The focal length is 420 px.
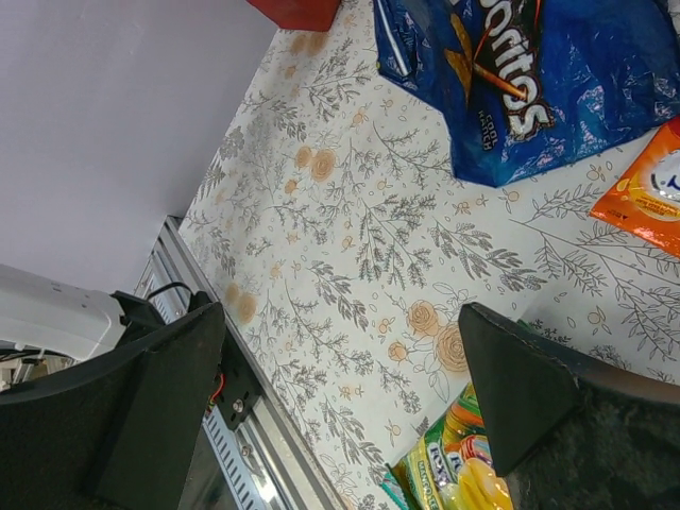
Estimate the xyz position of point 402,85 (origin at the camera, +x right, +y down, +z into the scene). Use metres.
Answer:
(0.037, -0.110, 0.262)

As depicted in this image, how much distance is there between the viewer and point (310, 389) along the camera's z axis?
428 millimetres

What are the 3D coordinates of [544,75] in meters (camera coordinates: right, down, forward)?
(0.145, -0.133, 0.297)

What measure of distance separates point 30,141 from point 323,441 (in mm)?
552

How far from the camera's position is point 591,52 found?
0.272 m

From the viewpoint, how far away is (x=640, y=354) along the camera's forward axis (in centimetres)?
25.2

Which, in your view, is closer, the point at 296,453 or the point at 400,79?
the point at 400,79

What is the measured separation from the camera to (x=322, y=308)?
1.440 ft

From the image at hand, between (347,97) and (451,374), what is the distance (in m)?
0.323

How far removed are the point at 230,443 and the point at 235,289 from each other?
0.190 metres

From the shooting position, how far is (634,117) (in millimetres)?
261

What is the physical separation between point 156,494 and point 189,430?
2.1cm

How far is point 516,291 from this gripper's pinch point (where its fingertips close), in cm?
20.6

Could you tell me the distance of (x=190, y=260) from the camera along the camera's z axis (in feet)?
2.115

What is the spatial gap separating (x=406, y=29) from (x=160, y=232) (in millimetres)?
611

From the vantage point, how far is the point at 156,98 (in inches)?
24.33

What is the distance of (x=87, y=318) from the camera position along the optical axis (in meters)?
0.396

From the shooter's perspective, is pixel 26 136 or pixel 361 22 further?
pixel 26 136

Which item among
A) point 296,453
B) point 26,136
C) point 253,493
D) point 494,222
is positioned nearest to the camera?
point 494,222

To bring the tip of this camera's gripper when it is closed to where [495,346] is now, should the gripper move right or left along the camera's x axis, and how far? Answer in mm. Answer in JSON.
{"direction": "right", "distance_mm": 43}

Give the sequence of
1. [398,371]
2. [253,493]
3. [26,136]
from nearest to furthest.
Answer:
1. [398,371]
2. [253,493]
3. [26,136]

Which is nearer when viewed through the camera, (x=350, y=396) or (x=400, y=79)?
(x=400, y=79)

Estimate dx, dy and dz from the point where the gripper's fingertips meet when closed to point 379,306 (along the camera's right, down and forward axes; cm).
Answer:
(3.4, 2.5, 24.0)

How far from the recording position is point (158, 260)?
721 millimetres

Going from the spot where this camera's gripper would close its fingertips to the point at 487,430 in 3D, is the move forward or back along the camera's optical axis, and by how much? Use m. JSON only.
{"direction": "back", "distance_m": 0.026}

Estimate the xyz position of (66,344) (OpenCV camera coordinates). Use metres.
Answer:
(-0.266, 0.082, 0.395)

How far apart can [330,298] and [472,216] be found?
16.7 cm
